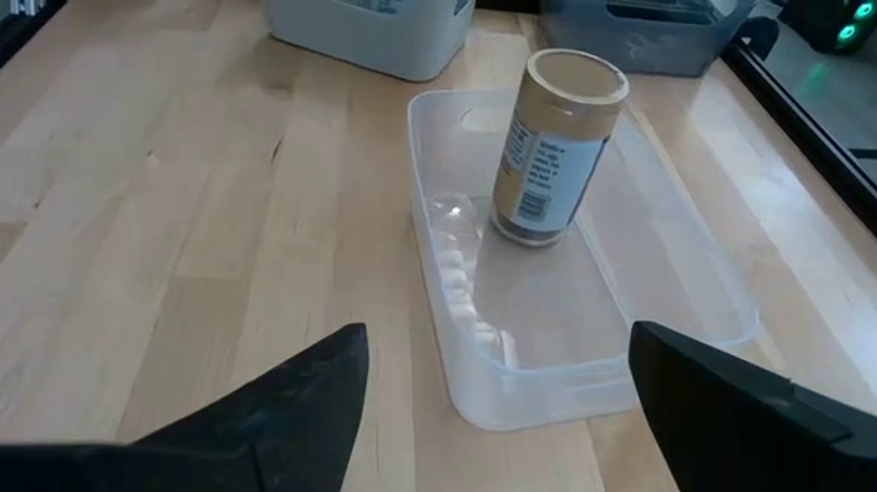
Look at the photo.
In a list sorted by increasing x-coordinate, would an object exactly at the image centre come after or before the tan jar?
Before.

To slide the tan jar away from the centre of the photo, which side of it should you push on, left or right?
Left.

